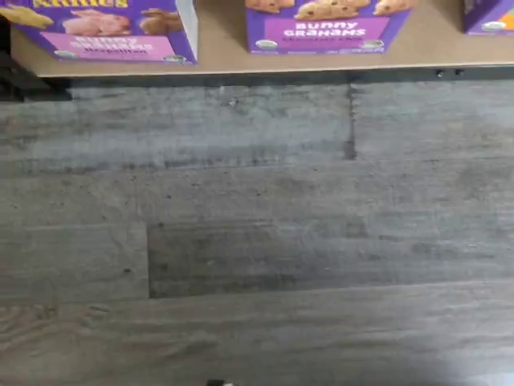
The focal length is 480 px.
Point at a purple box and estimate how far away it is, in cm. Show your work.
Pixel: (283, 26)
Edges: (247, 26), (401, 26)
Size in pixels = 401 − 247 = 154 px
Real size ≈ 13.4 cm
Depth = focal length × real size ÷ size in pixels = 480 × 13.4 ÷ 154 = 41.8 cm
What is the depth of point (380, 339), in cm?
53.4
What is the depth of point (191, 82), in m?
0.56
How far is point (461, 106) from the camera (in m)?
0.56
